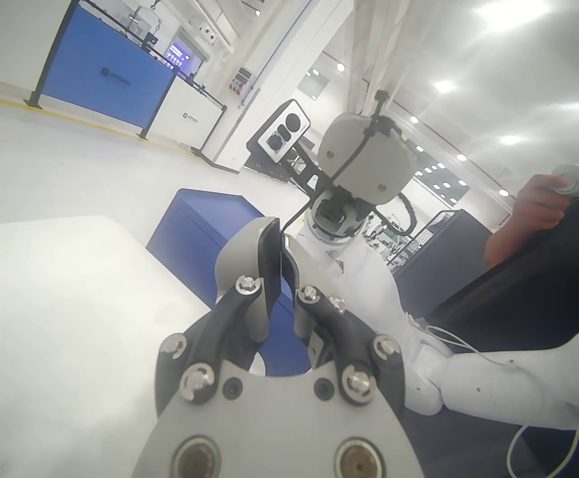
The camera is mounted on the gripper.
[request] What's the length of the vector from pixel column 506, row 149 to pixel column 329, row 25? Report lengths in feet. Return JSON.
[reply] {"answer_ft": 14.7}
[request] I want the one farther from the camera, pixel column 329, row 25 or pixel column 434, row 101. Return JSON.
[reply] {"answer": "pixel column 434, row 101"}
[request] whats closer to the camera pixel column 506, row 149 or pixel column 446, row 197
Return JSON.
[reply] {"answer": "pixel column 506, row 149"}
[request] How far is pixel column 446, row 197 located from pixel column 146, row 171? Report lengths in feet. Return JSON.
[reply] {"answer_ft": 23.4}
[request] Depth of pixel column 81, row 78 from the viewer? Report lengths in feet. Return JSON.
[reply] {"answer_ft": 7.1}
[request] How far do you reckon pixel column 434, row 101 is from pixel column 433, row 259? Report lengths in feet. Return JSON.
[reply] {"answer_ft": 16.9}
